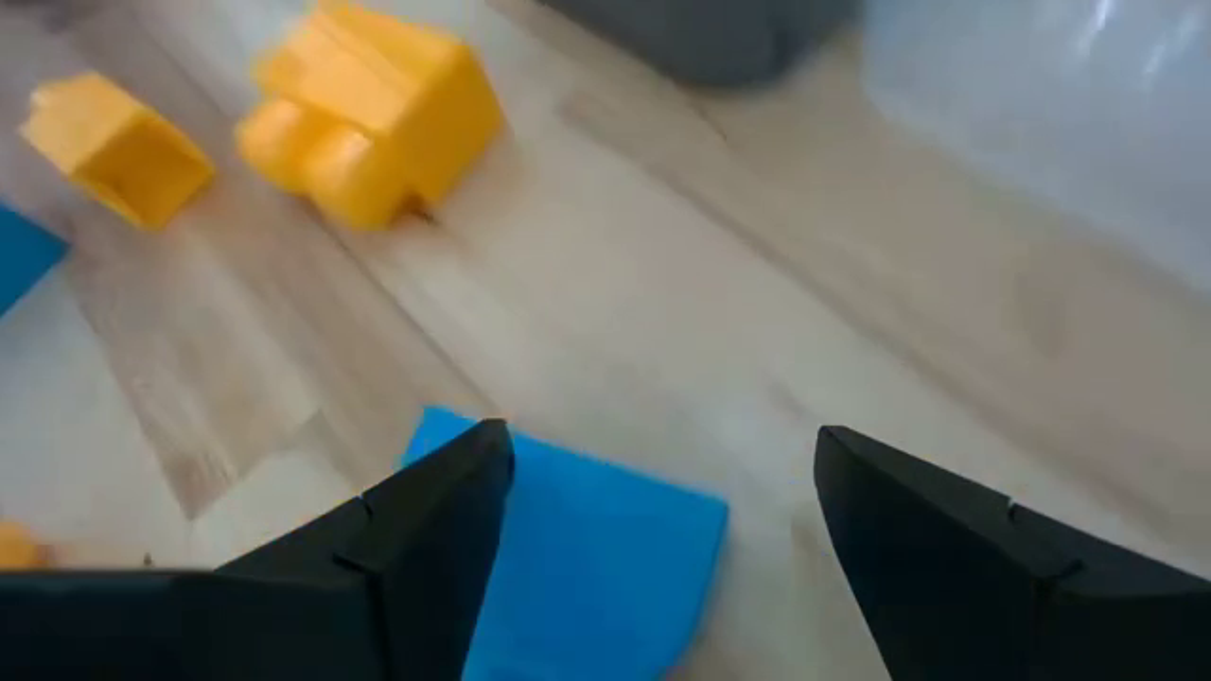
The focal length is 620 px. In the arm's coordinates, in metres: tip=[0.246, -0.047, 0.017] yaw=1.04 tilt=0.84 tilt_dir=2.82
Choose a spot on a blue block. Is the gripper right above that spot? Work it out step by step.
Blue block: pixel (31, 246)
Spot straight below the gripper: (687, 489)
Gap right in the image ≈ -0.214 m
Gap up in the image ≈ 0.088 m
Image right, in the arm's axes = (cos(yaw), sin(yaw)) = (cos(1.04), sin(1.04)) = (0.506, 0.862)
Image up, in the arm's axes = (-sin(yaw), cos(yaw)) = (-0.862, 0.506)
Move = gap right · image right + gap up · image up = -0.214 · (0.506, 0.862) + 0.088 · (-0.862, 0.506) = (-0.184, -0.140) m
Goal = tip + move = (0.246, -0.047) + (-0.184, -0.140) = (0.062, -0.187) m
Distance to move = √((-0.184)² + (-0.140)²) = 0.231 m
Lined up (within 0.02 m)? 0.231 ≥ 0.02, so no
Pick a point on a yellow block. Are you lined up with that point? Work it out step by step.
Yellow block: pixel (106, 140)
Spot straight below the gripper: (687, 489)
Gap right in the image ≈ -0.172 m
Gap up in the image ≈ 0.110 m
Image right, in the arm's axes = (cos(yaw), sin(yaw)) = (cos(1.04), sin(1.04)) = (0.506, 0.862)
Image up, in the arm's axes = (-sin(yaw), cos(yaw)) = (-0.862, 0.506)
Move = gap right · image right + gap up · image up = -0.172 · (0.506, 0.862) + 0.110 · (-0.862, 0.506) = (-0.182, -0.093) m
Goal = tip + move = (0.246, -0.047) + (-0.182, -0.093) = (0.064, -0.140) m
Distance to move = √((-0.182)² + (-0.093)²) = 0.204 m
Lined up (within 0.02 m)? 0.204 ≥ 0.02, so no
